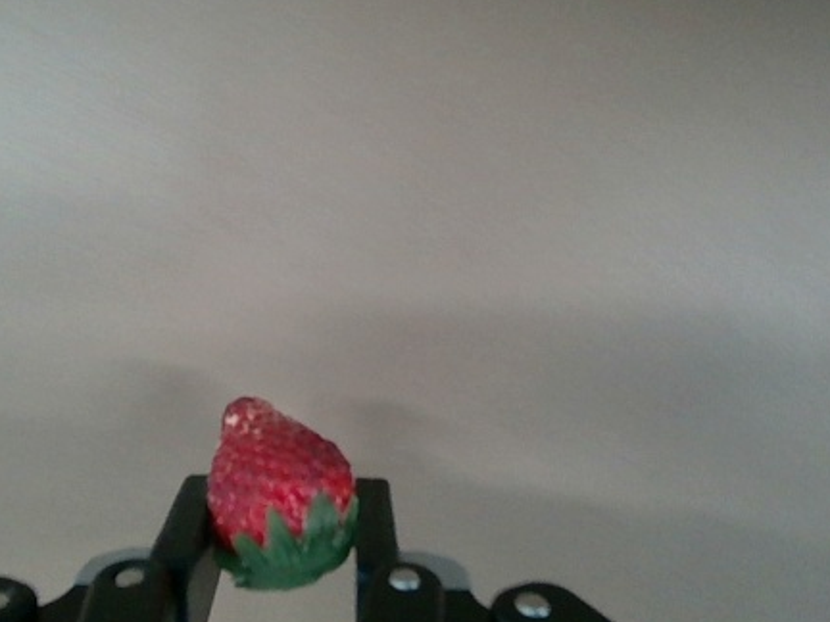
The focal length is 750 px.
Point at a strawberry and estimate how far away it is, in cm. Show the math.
Location: (281, 484)
Endpoints: (282, 413), (282, 588)
Apparent size = 588 - 413 = 175 px
True size ≈ 3.4 cm
Depth = focal length × true size / apparent size = 750 × 3.4 / 175 = 14.6 cm
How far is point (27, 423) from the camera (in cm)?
19.6
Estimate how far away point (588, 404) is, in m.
0.193
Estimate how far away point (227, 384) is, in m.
0.194
